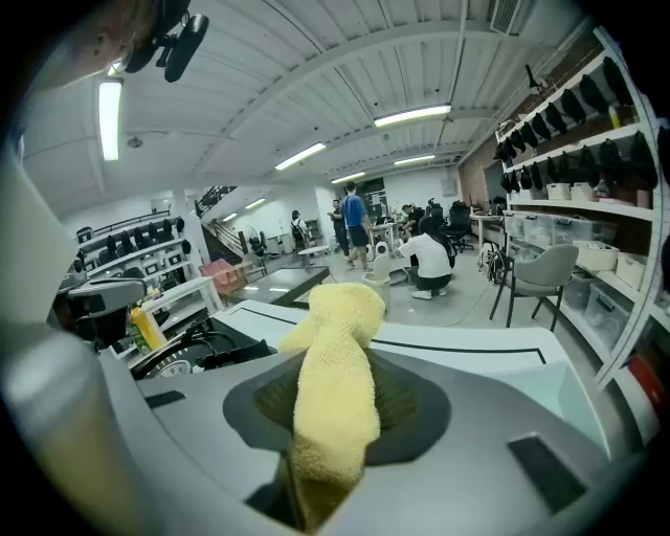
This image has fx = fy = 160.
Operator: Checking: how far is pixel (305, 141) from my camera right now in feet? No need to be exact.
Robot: 9ft.
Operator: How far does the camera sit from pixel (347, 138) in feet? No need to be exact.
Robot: 10ft.
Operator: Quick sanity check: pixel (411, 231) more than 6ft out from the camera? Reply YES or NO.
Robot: YES.
